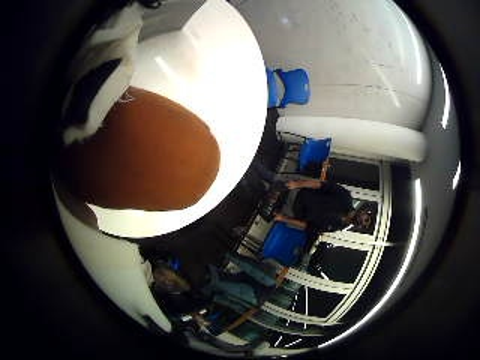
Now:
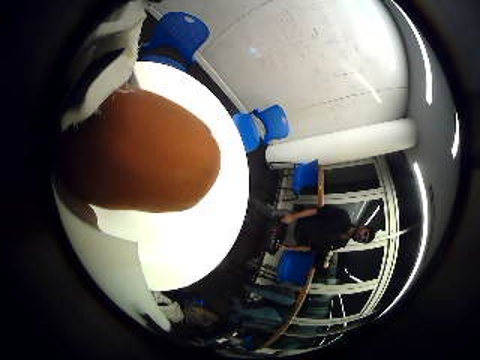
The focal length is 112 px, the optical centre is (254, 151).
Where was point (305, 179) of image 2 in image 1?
[314, 152]
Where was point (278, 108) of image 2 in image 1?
[302, 72]
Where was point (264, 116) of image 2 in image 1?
[287, 77]
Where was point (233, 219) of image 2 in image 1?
[239, 157]
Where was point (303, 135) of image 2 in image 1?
[319, 112]
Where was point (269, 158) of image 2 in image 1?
[279, 127]
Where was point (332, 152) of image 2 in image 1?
[344, 135]
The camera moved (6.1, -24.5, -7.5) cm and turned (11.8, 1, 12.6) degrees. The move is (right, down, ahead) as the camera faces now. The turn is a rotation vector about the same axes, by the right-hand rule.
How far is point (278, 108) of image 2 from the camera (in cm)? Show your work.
In image 1: (302, 72)
Lens distortion: too large to triangulate
Estimated depth ~ 135.6 cm
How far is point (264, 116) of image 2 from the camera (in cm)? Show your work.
In image 1: (287, 77)
Lens distortion: too large to triangulate
Estimated depth ~ 141.2 cm
